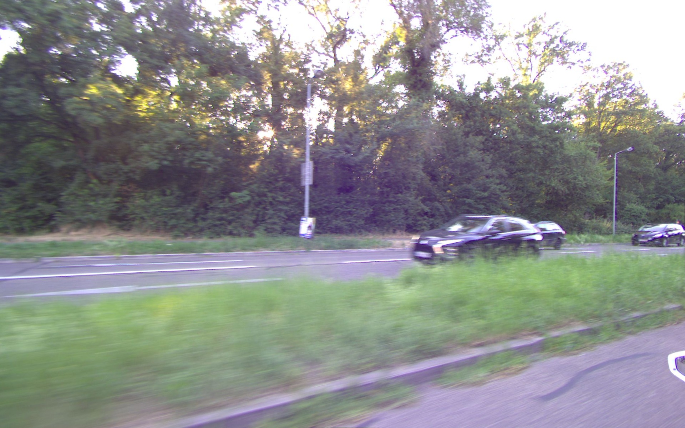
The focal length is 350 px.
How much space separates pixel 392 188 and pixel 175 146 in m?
13.5

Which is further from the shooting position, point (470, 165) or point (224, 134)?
point (470, 165)

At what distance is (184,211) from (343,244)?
26.2 ft

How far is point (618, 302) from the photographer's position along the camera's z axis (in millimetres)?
5602

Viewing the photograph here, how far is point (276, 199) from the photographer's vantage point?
19335 millimetres

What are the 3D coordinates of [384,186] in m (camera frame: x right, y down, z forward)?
(2.47, -1.87, 22.34)

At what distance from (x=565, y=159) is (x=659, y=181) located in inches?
1121

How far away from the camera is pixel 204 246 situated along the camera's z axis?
1307 centimetres

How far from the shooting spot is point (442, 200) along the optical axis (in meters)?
25.4

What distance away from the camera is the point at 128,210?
636 inches

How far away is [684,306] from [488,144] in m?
25.0

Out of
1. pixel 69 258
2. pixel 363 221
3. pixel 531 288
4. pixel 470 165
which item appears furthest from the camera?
pixel 470 165

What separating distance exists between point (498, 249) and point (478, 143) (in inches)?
821

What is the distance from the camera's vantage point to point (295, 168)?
61.6 ft

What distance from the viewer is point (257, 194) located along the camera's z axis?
18.4 meters

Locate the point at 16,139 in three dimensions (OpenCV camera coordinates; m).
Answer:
(-15.71, -3.54, 16.78)

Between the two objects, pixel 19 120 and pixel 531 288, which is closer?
pixel 531 288

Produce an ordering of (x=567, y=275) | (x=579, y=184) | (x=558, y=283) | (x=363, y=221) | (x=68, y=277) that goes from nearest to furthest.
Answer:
(x=558, y=283)
(x=567, y=275)
(x=68, y=277)
(x=363, y=221)
(x=579, y=184)

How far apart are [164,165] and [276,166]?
5.58 m

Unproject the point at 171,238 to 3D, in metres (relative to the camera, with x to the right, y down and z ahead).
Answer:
(-6.73, 0.82, 13.62)

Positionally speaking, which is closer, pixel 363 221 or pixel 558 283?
pixel 558 283

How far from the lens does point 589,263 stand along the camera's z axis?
24.5 ft

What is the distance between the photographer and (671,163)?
55.9 m
